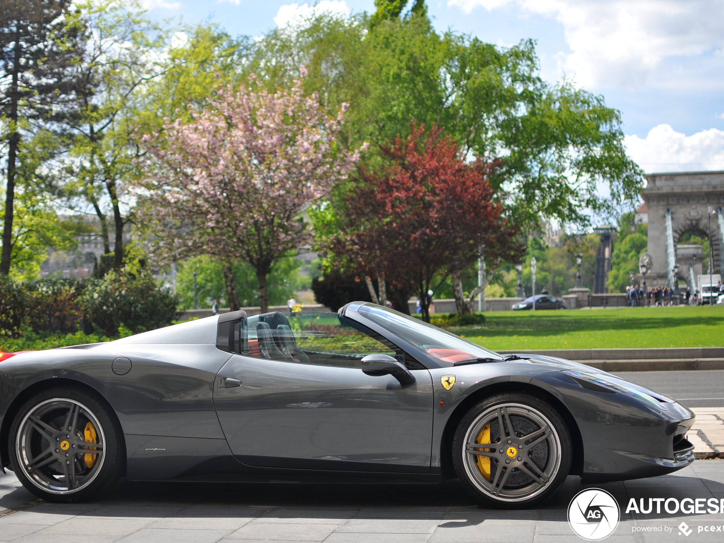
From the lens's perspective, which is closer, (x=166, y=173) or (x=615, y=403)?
(x=615, y=403)

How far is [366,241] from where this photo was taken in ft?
74.0

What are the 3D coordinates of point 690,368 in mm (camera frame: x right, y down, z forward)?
(6119, 1798, 13065)

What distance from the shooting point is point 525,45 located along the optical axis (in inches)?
1172

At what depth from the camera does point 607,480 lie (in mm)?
3932

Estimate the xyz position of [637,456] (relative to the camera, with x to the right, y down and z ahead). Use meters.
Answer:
(1.52, 1.02, 3.86)

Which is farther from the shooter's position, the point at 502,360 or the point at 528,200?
the point at 528,200

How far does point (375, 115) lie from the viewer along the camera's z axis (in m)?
29.7

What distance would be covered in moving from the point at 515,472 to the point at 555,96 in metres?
29.1

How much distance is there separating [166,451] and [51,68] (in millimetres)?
25366

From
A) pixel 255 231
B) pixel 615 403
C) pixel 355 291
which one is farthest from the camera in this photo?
pixel 355 291

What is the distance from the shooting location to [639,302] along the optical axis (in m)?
60.2

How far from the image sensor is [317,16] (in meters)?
31.5

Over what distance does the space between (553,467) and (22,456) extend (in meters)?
3.28

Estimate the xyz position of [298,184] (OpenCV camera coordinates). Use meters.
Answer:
(-2.09, -2.86, 22.88)

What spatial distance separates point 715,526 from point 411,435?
162 centimetres

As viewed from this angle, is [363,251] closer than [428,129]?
Yes

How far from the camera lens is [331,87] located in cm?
3091

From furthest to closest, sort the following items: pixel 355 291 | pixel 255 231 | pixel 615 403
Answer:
pixel 355 291, pixel 255 231, pixel 615 403

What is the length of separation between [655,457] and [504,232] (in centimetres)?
2036

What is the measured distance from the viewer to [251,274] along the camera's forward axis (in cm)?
6592

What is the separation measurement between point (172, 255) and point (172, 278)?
54782 millimetres

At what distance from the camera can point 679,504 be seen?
400cm
